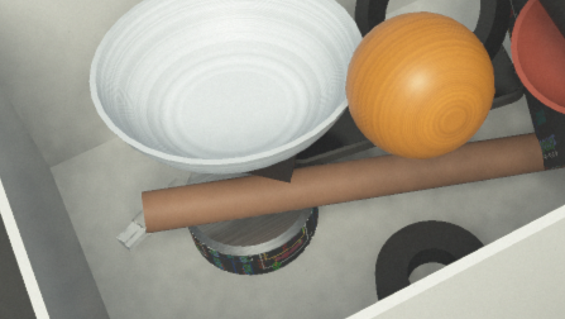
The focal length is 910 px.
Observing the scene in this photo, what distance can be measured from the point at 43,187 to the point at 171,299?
0.109 m

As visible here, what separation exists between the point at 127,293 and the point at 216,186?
10.2 cm

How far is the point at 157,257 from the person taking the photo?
59.7 centimetres

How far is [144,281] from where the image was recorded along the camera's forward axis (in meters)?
0.589

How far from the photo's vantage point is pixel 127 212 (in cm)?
61.9

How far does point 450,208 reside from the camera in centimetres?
59.2

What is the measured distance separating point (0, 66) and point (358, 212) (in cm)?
24.4

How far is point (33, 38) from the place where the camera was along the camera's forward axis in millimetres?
552

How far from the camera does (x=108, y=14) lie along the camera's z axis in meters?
0.564

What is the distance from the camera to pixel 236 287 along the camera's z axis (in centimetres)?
57.8

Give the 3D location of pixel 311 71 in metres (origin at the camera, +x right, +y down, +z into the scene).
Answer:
(0.016, -0.048, 0.492)

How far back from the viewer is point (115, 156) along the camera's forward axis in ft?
2.120

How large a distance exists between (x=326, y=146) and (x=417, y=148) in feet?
0.560

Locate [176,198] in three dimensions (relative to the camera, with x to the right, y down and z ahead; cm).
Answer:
(-6.2, 2.3, 53.5)
